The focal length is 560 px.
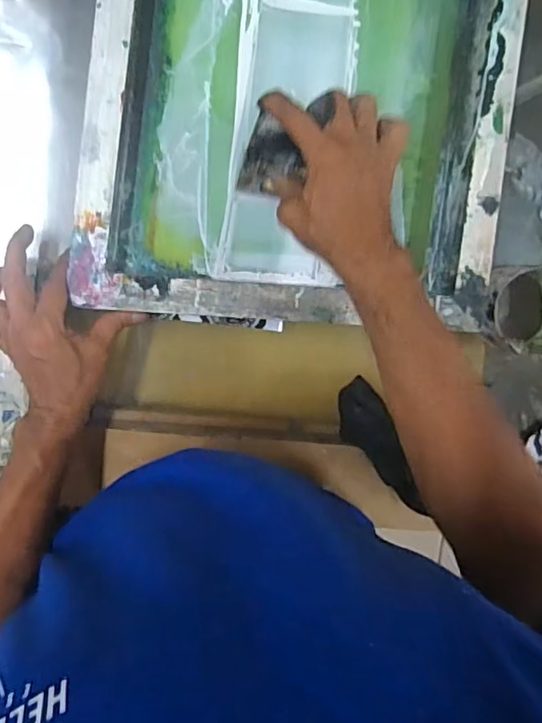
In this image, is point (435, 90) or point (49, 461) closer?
point (49, 461)

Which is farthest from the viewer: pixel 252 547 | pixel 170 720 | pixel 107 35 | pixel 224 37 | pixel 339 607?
pixel 224 37

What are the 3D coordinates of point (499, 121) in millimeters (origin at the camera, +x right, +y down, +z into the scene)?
(195, -210, 495)

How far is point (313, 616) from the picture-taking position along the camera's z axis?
0.244 metres

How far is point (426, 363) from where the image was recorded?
0.413m

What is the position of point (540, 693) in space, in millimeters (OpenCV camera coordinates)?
(88, 109, 216)

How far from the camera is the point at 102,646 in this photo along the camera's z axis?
0.234 metres

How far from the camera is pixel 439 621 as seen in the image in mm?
239

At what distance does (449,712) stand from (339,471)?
0.348 m

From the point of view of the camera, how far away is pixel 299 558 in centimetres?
28.0

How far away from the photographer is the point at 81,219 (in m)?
0.440

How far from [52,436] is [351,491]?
0.280m

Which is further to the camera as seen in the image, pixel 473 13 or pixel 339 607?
pixel 473 13

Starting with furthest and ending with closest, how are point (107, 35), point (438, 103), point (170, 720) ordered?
point (438, 103) → point (107, 35) → point (170, 720)

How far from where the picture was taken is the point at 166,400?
54.6 cm

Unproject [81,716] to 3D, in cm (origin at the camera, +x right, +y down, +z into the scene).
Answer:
(-6.8, 12.3, 20.3)

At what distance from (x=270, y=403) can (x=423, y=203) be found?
239 mm

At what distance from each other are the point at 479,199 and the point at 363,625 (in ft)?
1.284

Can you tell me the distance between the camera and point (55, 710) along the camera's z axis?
0.205 metres

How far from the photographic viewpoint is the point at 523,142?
548 mm

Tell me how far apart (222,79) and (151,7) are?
0.286ft

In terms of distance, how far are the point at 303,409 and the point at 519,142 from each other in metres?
0.327

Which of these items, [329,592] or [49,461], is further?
[49,461]
